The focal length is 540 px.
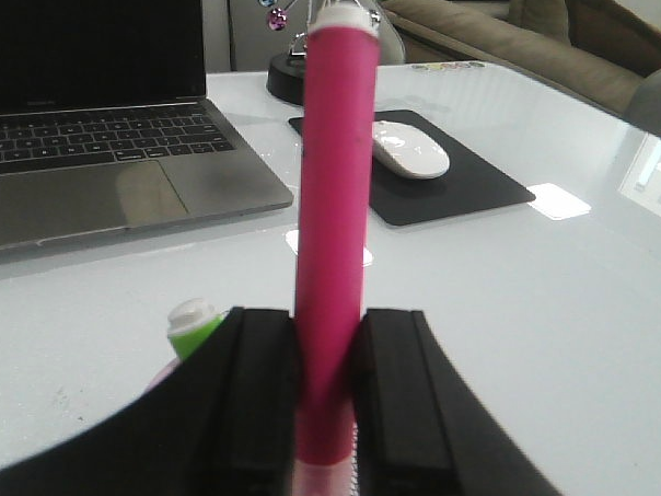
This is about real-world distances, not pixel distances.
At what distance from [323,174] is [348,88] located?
1.7cm

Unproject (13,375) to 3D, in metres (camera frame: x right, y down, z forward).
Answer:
(-0.154, 0.062, 0.265)

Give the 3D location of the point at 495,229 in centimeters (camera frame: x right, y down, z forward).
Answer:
(13.4, -1.5, 44.0)

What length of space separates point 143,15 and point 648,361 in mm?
487

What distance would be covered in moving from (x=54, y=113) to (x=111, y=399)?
31.8 centimetres

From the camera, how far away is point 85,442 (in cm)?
6.9

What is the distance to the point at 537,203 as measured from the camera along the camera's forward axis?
1.599 ft

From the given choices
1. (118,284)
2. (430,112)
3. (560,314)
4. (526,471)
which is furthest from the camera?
(430,112)

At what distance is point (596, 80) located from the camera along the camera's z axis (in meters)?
1.132

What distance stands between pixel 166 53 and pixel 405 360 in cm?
49.6

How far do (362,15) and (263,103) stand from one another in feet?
1.659

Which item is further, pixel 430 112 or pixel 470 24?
pixel 470 24

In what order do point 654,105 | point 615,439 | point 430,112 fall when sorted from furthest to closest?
point 654,105, point 430,112, point 615,439

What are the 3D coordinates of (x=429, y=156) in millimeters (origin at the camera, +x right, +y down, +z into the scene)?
(90, -84, 487)

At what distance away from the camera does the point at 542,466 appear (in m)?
0.267

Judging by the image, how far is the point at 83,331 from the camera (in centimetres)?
29.3

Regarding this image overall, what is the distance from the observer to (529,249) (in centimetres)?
42.3

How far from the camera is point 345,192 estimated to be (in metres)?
0.103

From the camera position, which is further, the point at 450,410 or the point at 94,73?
the point at 94,73

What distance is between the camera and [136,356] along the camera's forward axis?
284 millimetres

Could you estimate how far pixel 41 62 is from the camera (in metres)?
0.464

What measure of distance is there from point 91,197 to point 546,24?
1491mm

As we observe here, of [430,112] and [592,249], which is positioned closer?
[592,249]
